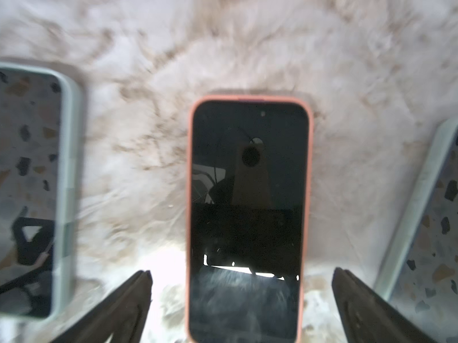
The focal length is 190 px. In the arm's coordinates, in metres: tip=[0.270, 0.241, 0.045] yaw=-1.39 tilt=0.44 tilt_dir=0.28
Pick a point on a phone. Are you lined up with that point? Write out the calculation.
Phone: pixel (251, 135)
Where the gripper would land: (247, 258)
Gap right in the picture ≈ 0.003 m
Gap up in the picture ≈ 0.070 m
Picture right, in the arm's axes = (cos(yaw), sin(yaw)) = (cos(-1.39), sin(-1.39)) = (0.180, -0.984)
Picture up, in the arm's axes = (-sin(yaw), cos(yaw)) = (0.984, 0.180)
Move = gap right × picture right + gap up × picture up = 0.003 × (0.180, -0.984) + 0.070 × (0.984, 0.180) = (0.069, 0.010) m
New position = tip + move = (0.270, 0.241) + (0.069, 0.010) = (0.339, 0.251) m
Length of the move = √(0.069² + 0.010²) = 0.070 m
Lined up (within 0.02 m)? 0.070 ≥ 0.02, so no
